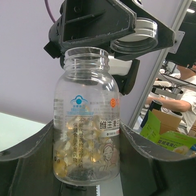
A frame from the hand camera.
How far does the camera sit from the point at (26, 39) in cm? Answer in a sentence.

Its depth is about 72.9 cm.

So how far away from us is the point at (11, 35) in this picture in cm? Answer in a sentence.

The depth is 72.1 cm.

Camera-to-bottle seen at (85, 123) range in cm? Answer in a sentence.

I'd say 10.4 cm.

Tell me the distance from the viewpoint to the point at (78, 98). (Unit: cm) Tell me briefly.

About 10.6 cm from the camera.

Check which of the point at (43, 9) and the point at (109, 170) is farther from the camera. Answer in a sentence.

The point at (43, 9) is further.

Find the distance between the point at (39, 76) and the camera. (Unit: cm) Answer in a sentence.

It's about 79.5 cm away.

